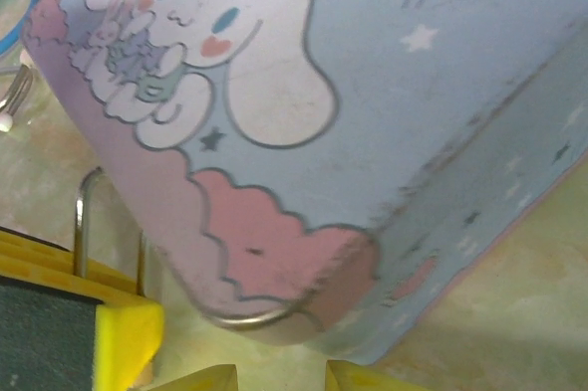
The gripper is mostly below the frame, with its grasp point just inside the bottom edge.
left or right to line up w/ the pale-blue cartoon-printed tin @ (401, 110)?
right
